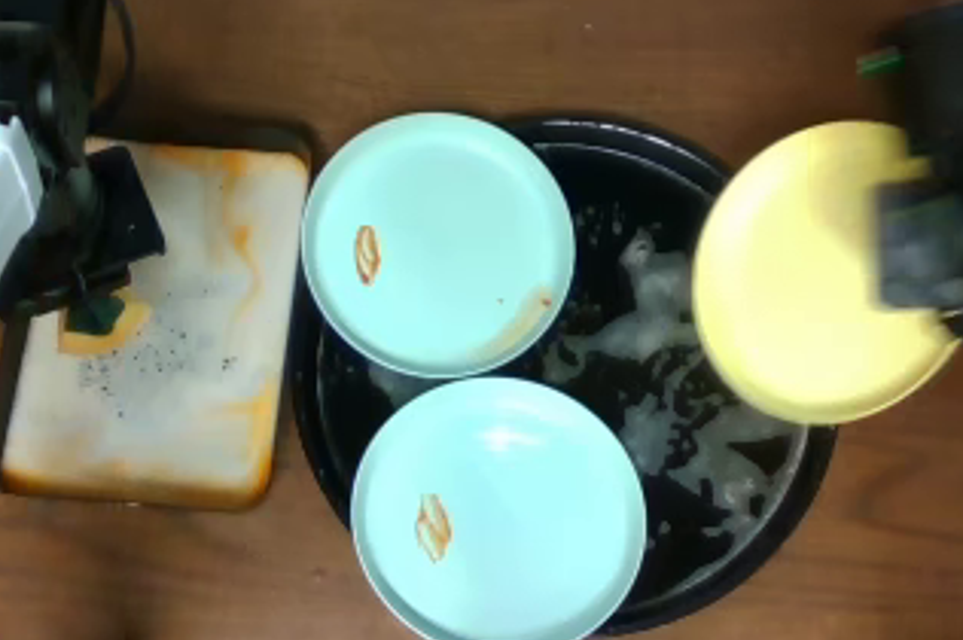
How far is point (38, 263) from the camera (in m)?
0.704
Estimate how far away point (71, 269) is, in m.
0.721
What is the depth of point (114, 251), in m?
0.731
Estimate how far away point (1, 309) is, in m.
0.724
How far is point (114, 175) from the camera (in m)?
0.745
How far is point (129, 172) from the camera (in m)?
0.746
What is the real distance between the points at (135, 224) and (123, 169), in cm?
3.2
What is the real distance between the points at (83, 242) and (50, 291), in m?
0.042
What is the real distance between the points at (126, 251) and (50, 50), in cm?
16.6
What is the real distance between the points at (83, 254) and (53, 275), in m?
0.023
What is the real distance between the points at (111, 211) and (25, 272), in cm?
5.4
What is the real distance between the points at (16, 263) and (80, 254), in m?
0.037
